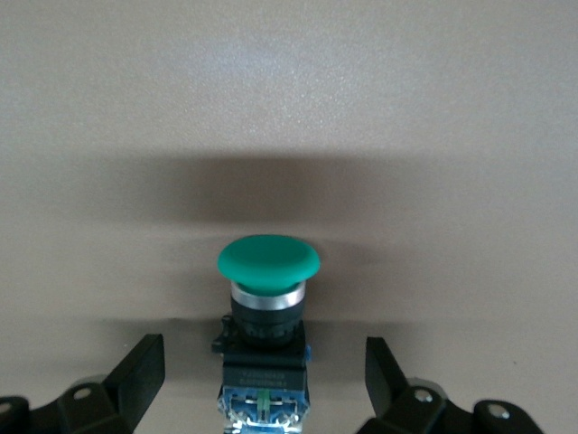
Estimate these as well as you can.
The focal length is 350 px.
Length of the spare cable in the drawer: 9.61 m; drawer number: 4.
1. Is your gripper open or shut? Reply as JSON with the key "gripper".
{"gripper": "open"}
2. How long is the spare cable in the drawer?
9.61 m
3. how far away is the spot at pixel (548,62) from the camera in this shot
About 137 millimetres
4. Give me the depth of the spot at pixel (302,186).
About 147 millimetres
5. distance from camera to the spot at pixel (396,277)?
About 156 millimetres
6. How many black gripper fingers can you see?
There are two black gripper fingers.
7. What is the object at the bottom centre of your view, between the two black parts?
It is a push button with a mushroom-shaped head.
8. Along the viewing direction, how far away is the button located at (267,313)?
About 127 millimetres
